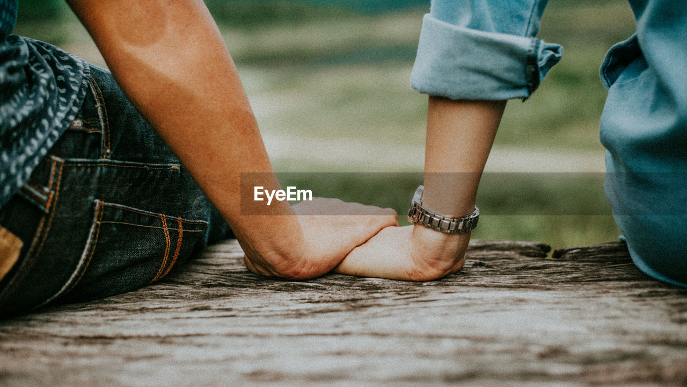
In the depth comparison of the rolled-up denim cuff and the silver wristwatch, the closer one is the rolled-up denim cuff.
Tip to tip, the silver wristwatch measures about 7 cm.
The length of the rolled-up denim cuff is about 12 cm.
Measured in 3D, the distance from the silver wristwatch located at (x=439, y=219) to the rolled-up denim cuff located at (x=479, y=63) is 16 cm.
